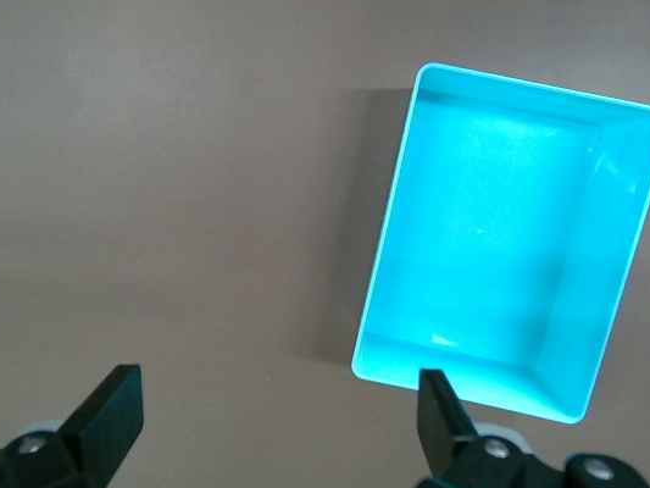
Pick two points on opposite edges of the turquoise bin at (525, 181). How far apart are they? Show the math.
Physical size ≈ 25.0 cm
Edges: (386, 215), (628, 270)
Size in pixels = √((628 − 386)² + (270 − 215)²) = 248 px
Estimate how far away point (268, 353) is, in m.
0.594
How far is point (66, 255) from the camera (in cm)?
59.5
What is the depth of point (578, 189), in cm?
54.3
